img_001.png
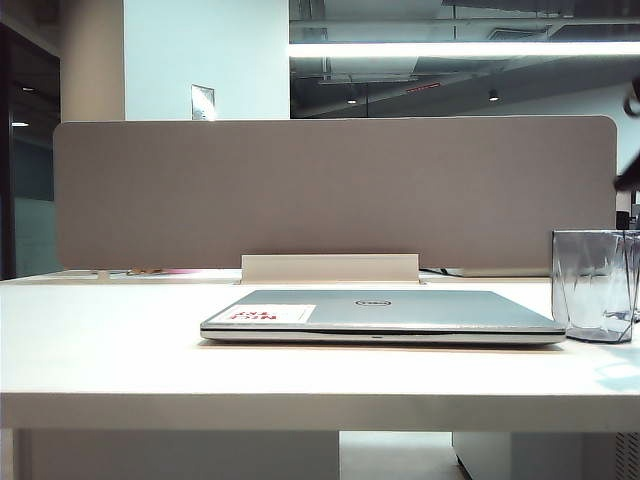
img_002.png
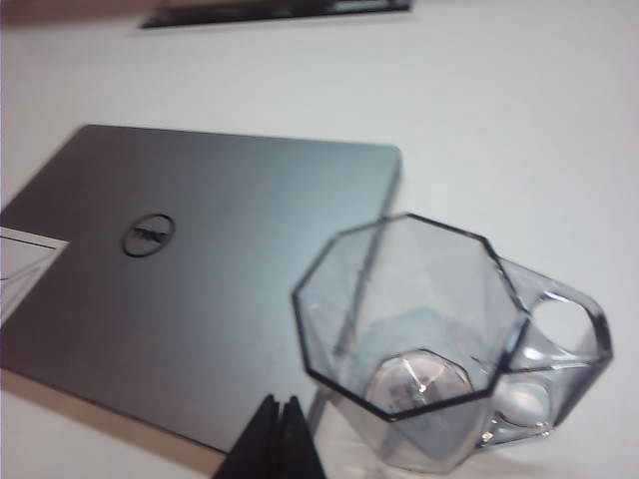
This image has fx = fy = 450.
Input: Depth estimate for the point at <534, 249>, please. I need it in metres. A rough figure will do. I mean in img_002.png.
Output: about 0.28m
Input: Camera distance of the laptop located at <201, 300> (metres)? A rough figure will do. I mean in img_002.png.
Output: about 0.28m
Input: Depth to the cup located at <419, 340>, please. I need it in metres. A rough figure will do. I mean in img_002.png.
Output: about 0.26m
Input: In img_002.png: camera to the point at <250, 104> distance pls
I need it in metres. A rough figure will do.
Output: about 0.44m
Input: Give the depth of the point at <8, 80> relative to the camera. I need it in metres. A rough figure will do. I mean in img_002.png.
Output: about 0.61m
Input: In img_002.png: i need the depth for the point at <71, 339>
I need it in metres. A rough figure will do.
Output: about 0.29m
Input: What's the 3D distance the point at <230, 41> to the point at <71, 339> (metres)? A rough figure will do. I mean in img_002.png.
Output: about 0.39m
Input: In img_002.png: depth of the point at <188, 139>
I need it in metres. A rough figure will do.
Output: about 0.39m
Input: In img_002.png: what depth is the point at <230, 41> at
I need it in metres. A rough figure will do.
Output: about 0.54m
